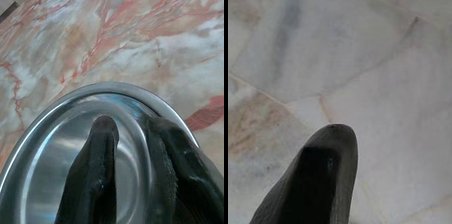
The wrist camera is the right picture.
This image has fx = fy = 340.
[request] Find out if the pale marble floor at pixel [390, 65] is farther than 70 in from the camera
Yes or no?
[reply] No
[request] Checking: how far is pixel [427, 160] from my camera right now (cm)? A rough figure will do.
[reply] 67 cm
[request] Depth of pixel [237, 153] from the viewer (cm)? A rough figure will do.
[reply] 81 cm
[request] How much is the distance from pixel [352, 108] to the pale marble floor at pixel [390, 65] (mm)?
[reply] 128 mm
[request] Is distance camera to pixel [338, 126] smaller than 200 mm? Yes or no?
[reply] Yes
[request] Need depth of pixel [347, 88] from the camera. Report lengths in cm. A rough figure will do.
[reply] 76 cm
